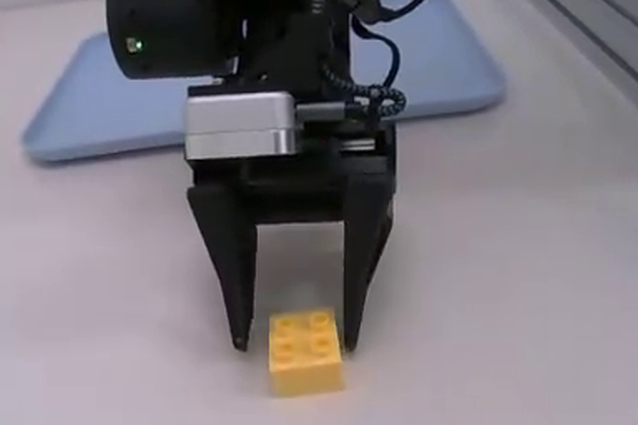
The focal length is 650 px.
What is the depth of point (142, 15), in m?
0.263
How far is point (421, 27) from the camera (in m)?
0.629
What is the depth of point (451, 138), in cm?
46.6
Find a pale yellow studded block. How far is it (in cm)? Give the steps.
Pixel: (303, 339)
Opposite edges: (299, 312), (309, 394)
Apparent span = √((309 − 299)² + (394 − 312)²) = 83 px
Real span ≈ 4.0 cm
Distance from the camera = focal length × real span ÷ apparent span = 650 × 4.0 ÷ 83 = 31.3 cm
